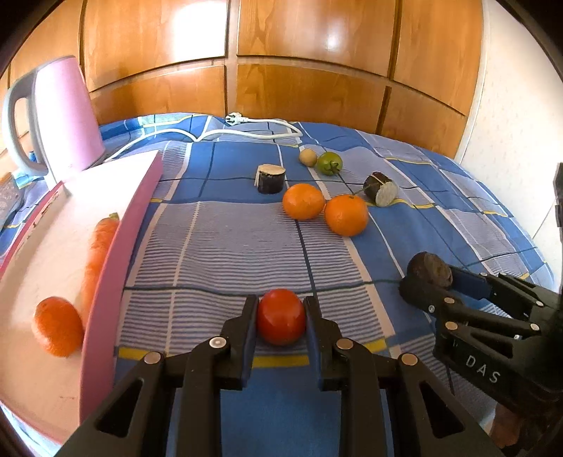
Operator: Toward which side of the frame must the small orange fruit at (303, 202) be moved to get to the carrot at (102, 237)? Say left or right. Answer in JSON.
Robot: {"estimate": "left"}
Operator: Hey, can you tell me if the small orange fruit at (303, 202) is narrower than 3 inches? Answer in JSON.
Robot: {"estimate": true}
Operator: Using the wrist camera's axes, express the position of the small orange fruit at (303, 202) relative to the red tomato at (280, 319) as left/right, up/down and forward/back distances. [inches] Positive means right and down and forward. Answer in JSON.
Robot: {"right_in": 0.8, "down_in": -2.9, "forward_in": 3.1}
Operator: Vertically in the frame, which direction is the red tomato at (280, 319) from the carrot: down or up? Answer in JSON.
Robot: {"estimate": "down"}
Operator: What is the depth of the carrot relative to the small orange fruit at (303, 202), as seen from the camera: closer or farther? Answer in JSON.
Robot: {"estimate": "closer"}
